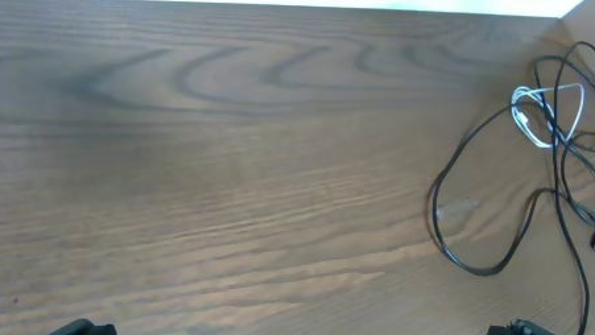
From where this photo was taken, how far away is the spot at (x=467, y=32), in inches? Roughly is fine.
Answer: 28in or so.
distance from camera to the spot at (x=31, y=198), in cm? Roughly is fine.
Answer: 34cm, roughly.
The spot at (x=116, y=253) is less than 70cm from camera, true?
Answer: yes
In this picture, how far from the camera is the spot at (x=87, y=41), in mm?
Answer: Close to 419mm.
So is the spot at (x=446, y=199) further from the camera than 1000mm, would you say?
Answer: no
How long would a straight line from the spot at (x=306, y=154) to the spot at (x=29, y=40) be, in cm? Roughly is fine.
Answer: ~28cm
